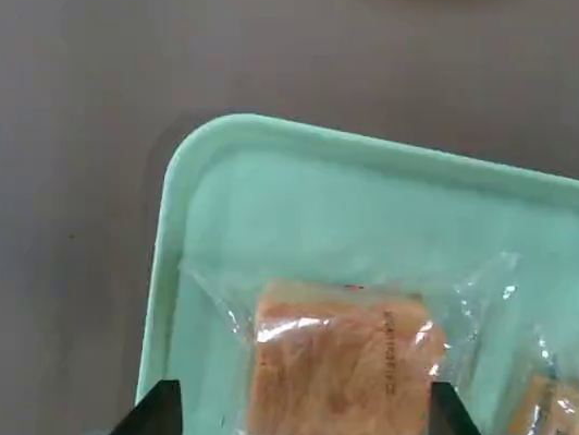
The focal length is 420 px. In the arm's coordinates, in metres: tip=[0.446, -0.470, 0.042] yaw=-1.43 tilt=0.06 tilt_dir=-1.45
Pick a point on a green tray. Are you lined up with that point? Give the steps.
Green tray: at (271, 195)
Where the gripper would land: (308, 388)
Gap right in the picture ~ -0.015 m
Gap up in the picture ~ 0.071 m
Picture right, in the arm's axes = (cos(yaw), sin(yaw)) = (cos(-1.43), sin(-1.43)) = (0.140, -0.990)
Picture up, in the arm's axes = (-sin(yaw), cos(yaw)) = (0.990, 0.140)
Move = gap right * picture right + gap up * picture up = -0.015 * (0.140, -0.990) + 0.071 * (0.990, 0.140) = (0.068, 0.025) m
Goal = tip + move = (0.446, -0.470) + (0.068, 0.025) = (0.514, -0.445) m
Length of the move = sqrt(0.068**2 + 0.025**2) = 0.072 m
Lined up (within 0.02 m)? 0.072 >= 0.02, so no
